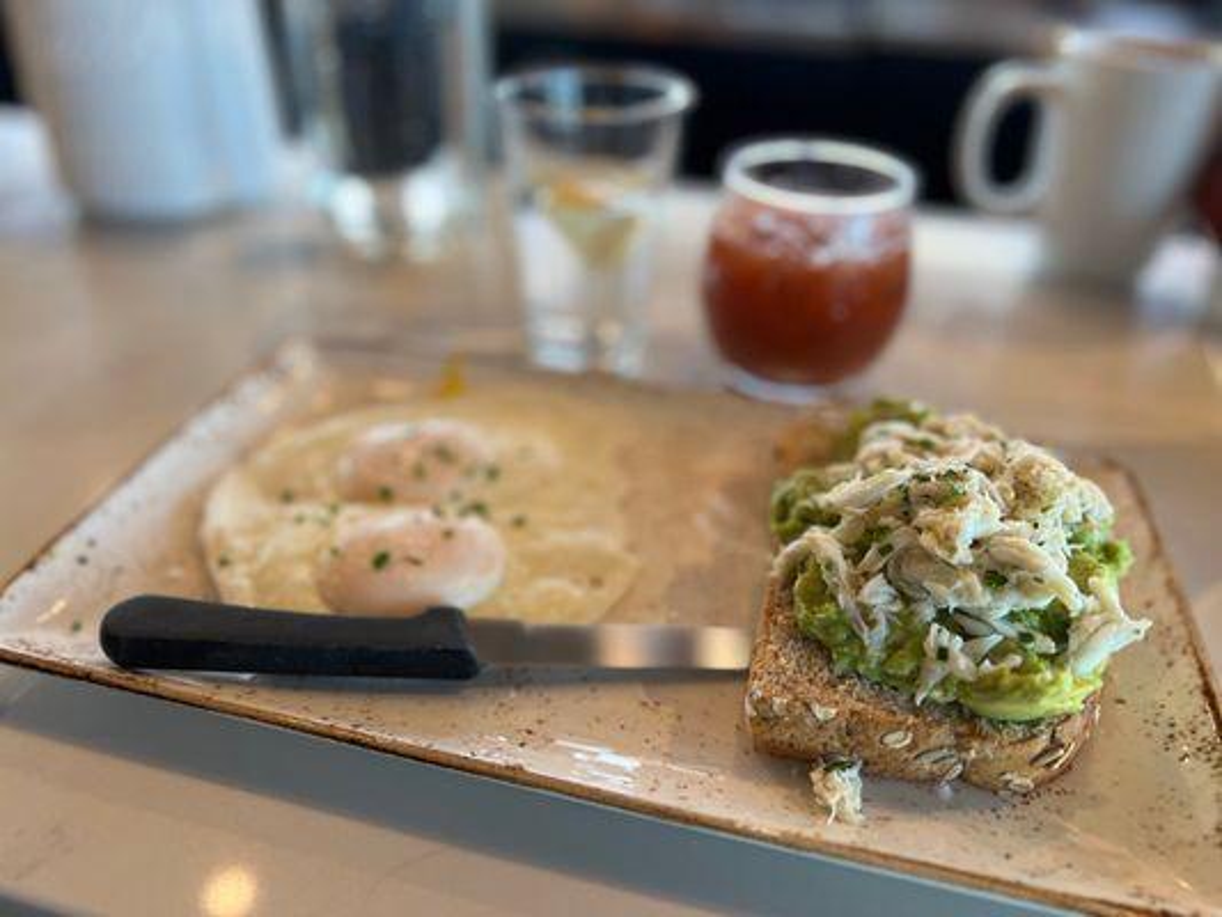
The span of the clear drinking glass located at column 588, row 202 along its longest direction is 11.8 centimeters.
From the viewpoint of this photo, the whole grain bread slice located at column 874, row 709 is 43.5 centimeters away.
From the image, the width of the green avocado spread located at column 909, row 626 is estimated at 9.6 centimeters.
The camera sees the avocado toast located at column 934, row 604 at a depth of 43.7 centimeters.
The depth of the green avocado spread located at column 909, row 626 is 43.9 centimeters.
